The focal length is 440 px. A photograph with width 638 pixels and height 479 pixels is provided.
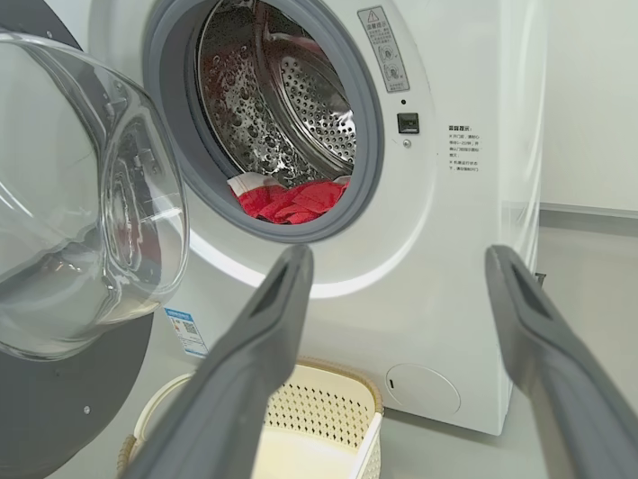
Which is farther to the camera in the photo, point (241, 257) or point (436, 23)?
point (241, 257)

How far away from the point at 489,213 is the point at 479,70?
0.132m

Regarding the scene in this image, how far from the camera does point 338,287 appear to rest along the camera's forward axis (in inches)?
22.43

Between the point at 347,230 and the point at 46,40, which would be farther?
the point at 347,230

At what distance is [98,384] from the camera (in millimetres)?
429

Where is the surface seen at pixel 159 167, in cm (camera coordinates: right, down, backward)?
(-15.4, -7.1, -46.2)

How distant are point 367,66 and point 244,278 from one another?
346 mm

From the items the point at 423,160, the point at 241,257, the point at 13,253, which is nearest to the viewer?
the point at 13,253

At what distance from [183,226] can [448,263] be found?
0.274 metres

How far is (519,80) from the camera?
40.1 centimetres

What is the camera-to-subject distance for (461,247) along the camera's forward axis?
445mm

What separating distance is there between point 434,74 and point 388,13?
0.217 ft

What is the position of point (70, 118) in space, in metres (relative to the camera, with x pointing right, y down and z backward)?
(-0.199, -0.098, -0.390)

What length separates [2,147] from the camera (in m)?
0.345

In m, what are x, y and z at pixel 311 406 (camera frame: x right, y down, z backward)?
(-0.010, 0.241, -0.646)

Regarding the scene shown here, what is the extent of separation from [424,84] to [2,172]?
1.089 feet

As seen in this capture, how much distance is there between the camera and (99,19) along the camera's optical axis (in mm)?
554

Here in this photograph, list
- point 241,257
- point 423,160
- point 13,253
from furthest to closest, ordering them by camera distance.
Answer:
point 241,257, point 423,160, point 13,253

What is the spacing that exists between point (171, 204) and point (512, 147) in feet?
1.091

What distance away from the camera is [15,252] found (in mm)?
342

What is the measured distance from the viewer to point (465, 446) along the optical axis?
598mm

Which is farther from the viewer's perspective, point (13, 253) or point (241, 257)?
point (241, 257)

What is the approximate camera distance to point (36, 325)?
361 mm
